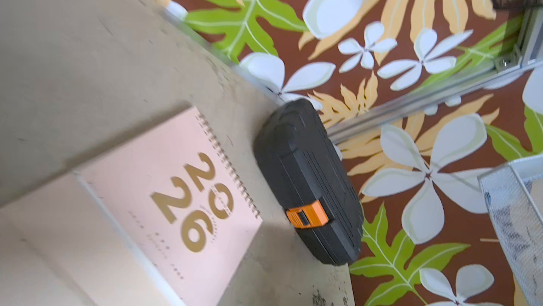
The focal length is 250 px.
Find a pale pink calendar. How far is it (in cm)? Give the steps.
Location: (169, 191)
Endpoints: (134, 139), (233, 273)
Size in pixels = √((233 − 134)² + (273 − 139)²) = 167 px
Physical size ≈ 14.8 cm
Distance from the camera = focal length × physical size ÷ size in pixels = 250 × 14.8 ÷ 167 = 22.2 cm
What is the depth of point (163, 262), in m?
0.204
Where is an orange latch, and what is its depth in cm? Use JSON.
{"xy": [305, 216], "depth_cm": 36.7}
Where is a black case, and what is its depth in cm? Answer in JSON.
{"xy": [295, 153], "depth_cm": 32.6}
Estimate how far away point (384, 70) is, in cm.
47.5
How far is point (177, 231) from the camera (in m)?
0.219
